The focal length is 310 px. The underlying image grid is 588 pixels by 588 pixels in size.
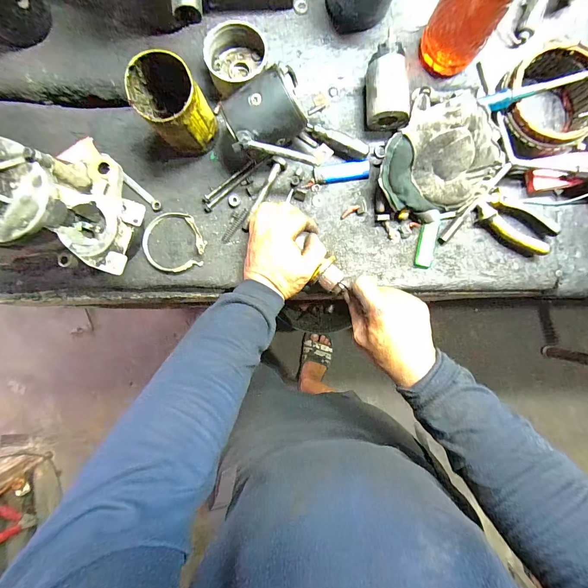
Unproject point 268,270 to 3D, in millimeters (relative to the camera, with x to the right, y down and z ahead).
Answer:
(-31, -29, 383)

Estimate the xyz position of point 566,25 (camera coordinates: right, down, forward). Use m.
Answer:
(0.378, -0.373, 0.430)

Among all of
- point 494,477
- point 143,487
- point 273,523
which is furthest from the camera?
point 494,477

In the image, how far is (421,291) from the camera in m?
0.46

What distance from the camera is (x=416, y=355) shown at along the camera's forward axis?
0.34 meters

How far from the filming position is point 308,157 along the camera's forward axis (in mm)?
383

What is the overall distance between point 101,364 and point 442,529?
3.996 feet

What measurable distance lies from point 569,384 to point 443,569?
1.44 meters

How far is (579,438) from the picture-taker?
1227 millimetres

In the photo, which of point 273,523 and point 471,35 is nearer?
point 273,523

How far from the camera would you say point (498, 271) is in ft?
1.45

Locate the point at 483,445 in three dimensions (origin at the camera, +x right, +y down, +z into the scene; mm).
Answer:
(184, 147, 301)

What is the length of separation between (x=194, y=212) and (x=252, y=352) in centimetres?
23.5

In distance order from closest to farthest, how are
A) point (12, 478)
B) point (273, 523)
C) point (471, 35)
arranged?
point (273, 523)
point (471, 35)
point (12, 478)

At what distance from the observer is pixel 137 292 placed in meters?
0.46

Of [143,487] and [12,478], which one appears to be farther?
[12,478]

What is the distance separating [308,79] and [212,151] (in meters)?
0.17

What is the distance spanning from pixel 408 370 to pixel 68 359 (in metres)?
1.22

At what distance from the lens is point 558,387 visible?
1.25 meters

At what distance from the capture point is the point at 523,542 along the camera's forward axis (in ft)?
0.92

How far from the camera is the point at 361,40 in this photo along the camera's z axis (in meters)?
0.44

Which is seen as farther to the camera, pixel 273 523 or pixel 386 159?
pixel 386 159

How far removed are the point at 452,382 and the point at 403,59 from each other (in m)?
0.40
